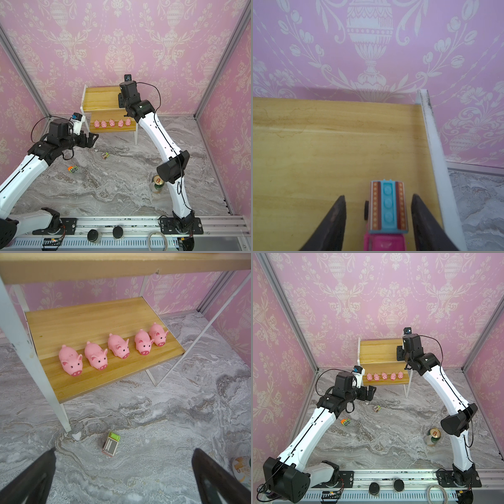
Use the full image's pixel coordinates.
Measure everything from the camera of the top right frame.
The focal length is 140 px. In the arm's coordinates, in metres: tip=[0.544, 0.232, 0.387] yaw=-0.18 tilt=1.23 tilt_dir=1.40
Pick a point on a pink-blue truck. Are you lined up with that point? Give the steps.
Pink-blue truck: at (387, 206)
Going straight down, the gripper lands at: (377, 203)
Offset right in the image ≈ 0.007 m
Offset up in the image ≈ -0.002 m
Image right, in the arm's axes = (cos(yaw), sin(yaw)) = (cos(-0.18), sin(-0.18)) = (0.984, -0.179)
Image up, in the arm's axes = (-sin(yaw), cos(yaw)) = (0.179, 0.984)
Move = offset right · image right + offset up · image up = 0.007 · (0.984, -0.179) + (-0.002) · (0.179, 0.984) = (0.007, -0.003) m
Goal = tip + move = (0.544, 0.232) + (0.007, -0.003) = (0.551, 0.229) m
Distance to move = √(0.007² + (-0.003)²) = 0.008 m
Lined up (within 0.02 m)? 0.008 < 0.02, so yes
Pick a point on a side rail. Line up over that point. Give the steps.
Side rail: at (434, 152)
Going straight down, the gripper lands at: (377, 203)
Offset right in the image ≈ 0.051 m
Offset up in the image ≈ 0.041 m
Image right, in the arm's axes = (cos(yaw), sin(yaw)) = (cos(-0.18), sin(-0.18)) = (0.984, -0.179)
Image up, in the arm's axes = (-sin(yaw), cos(yaw)) = (0.179, 0.984)
Move = offset right · image right + offset up · image up = 0.051 · (0.984, -0.179) + 0.041 · (0.179, 0.984) = (0.058, 0.031) m
Goal = tip + move = (0.544, 0.232) + (0.058, 0.031) = (0.602, 0.263) m
Distance to move = √(0.058² + 0.031²) = 0.066 m
Already lined up (within 0.02 m)? 0.066 ≥ 0.02, so no
